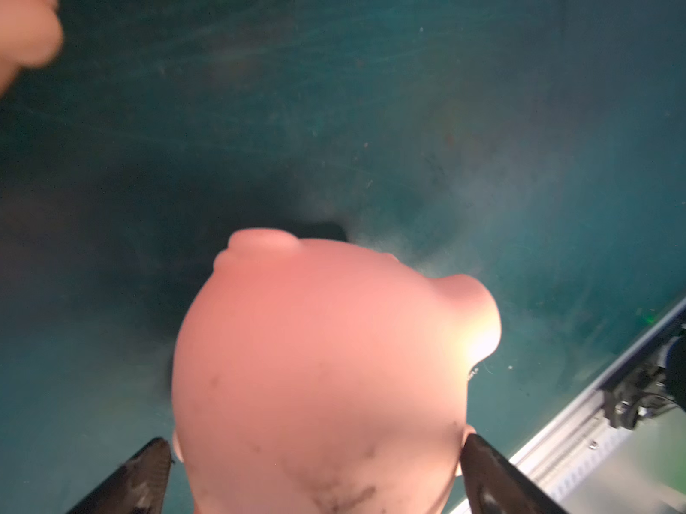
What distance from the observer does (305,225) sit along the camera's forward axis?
0.148 m

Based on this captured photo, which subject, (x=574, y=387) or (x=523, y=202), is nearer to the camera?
(x=523, y=202)

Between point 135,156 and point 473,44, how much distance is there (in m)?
0.176

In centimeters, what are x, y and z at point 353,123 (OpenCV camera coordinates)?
(0.4, -6.2, 14.6)

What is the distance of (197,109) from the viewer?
11.6cm

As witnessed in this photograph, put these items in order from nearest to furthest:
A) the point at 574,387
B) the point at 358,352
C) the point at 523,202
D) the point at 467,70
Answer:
the point at 358,352 < the point at 467,70 < the point at 523,202 < the point at 574,387

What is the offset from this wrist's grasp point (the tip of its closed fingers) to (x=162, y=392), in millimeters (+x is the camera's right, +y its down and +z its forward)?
(-83, 11, 43)

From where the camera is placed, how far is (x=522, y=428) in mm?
290

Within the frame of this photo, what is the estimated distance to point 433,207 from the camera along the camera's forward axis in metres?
0.180

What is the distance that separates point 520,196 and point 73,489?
30.5cm

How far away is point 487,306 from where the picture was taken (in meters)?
0.108

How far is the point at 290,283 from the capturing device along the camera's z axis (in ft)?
0.291

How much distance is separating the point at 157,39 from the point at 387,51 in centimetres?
10.1

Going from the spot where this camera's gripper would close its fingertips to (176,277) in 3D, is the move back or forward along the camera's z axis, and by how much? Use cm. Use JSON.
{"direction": "forward", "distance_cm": 3.4}

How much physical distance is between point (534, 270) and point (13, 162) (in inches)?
11.89

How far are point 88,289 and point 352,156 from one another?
0.134 metres

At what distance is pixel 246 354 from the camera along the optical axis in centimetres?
7.8

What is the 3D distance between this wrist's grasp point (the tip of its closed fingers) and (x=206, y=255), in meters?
0.086

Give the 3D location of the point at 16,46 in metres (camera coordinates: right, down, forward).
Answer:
(-0.076, -0.046, 0.061)

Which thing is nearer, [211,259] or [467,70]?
[211,259]

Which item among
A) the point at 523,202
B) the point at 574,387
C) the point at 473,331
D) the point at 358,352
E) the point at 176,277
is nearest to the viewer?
the point at 358,352

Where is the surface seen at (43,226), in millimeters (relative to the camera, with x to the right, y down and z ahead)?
(-117, -11, 102)

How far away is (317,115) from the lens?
0.138m

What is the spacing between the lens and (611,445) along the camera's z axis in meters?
0.378

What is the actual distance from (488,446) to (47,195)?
0.563ft

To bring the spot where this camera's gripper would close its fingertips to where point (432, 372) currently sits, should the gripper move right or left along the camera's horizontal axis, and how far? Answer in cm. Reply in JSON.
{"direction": "right", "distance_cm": 3.5}

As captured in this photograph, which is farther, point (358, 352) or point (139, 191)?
point (139, 191)
